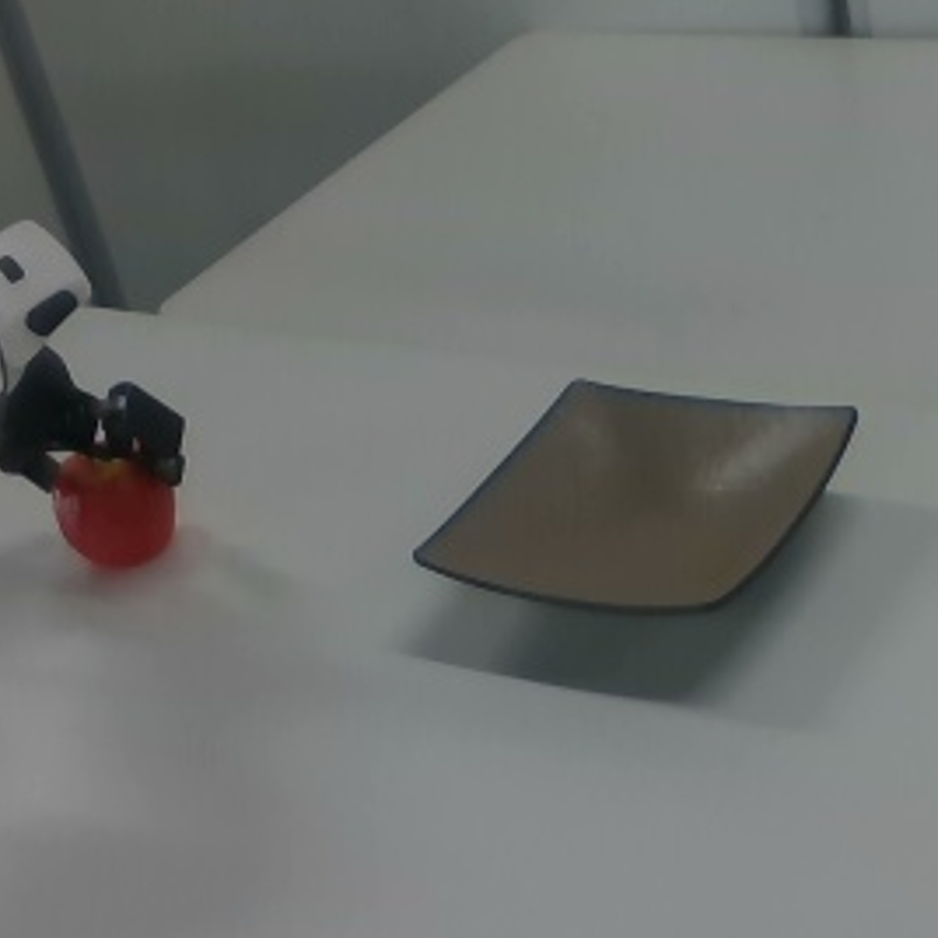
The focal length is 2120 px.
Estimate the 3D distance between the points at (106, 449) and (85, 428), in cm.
2.4
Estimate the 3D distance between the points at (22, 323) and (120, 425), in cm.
10.1
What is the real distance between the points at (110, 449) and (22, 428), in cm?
7.2
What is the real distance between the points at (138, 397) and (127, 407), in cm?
1.2
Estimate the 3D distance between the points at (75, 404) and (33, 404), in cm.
3.8
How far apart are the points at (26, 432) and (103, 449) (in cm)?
6.4
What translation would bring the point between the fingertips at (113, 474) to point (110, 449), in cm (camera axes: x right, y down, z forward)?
1.7, -1.5, -7.5
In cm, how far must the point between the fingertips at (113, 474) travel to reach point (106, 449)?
7.9
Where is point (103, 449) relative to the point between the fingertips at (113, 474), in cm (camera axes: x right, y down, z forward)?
1.3, -1.5, -7.7
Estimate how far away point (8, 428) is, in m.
1.267
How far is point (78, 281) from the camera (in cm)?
123.6
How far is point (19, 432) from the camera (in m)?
1.274
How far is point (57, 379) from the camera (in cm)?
128.6
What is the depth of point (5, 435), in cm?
127.2
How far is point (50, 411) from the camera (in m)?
1.282
